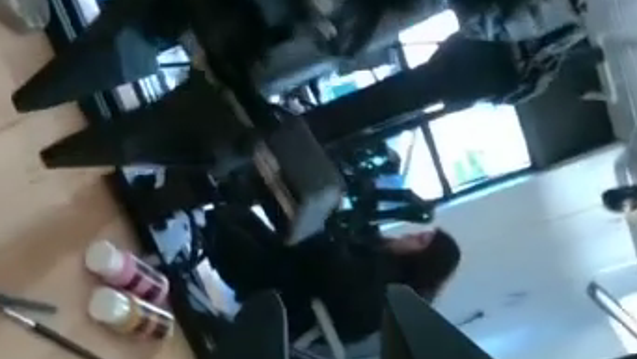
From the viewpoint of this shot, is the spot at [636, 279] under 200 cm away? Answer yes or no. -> No.
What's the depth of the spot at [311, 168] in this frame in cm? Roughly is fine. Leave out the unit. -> 24
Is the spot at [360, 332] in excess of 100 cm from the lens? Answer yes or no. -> Yes.
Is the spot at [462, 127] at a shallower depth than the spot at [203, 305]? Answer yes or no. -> No.
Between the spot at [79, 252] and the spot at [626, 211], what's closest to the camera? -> spot at [79, 252]
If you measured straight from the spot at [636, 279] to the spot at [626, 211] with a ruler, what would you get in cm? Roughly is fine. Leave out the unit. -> 53
